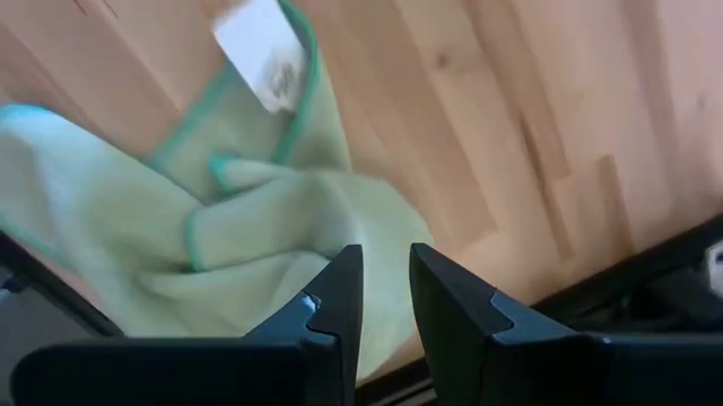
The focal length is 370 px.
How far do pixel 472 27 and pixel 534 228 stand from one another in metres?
0.148

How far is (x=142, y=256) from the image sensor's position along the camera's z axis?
0.755 ft

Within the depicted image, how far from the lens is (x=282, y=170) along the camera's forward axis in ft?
0.714

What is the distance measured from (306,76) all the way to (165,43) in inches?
3.09

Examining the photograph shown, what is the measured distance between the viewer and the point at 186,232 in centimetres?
22.8

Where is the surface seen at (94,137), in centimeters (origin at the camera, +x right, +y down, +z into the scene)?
(-15.0, -3.7, 20.7)

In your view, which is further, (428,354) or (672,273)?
(672,273)

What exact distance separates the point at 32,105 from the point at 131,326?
143 millimetres

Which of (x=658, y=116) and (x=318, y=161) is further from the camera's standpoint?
(x=658, y=116)

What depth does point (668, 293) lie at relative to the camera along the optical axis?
255mm

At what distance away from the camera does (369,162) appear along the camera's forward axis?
236 millimetres

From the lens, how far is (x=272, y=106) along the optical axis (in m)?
0.194

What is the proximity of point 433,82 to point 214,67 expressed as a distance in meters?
0.125

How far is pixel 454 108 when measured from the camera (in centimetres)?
22.5

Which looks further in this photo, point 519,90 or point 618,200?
point 618,200

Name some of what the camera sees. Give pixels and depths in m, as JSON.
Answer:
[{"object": "green cloth", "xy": [226, 248], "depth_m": 0.226}, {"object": "white tag", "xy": [262, 51], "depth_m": 0.180}]

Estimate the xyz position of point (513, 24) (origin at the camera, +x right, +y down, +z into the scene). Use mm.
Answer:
(87, -101, 207)

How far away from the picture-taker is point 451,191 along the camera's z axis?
24.9 centimetres
